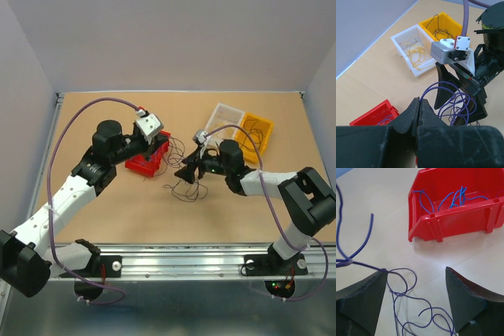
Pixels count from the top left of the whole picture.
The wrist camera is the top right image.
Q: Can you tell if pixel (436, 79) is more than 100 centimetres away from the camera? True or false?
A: False
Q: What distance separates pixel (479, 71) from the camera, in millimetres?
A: 229 millimetres
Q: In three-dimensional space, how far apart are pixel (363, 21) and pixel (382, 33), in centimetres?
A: 11.1 centimetres
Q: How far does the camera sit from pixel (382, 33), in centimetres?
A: 66.8 centimetres
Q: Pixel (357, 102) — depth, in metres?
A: 0.494 metres
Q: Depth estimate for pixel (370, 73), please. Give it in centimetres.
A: 55.4 centimetres
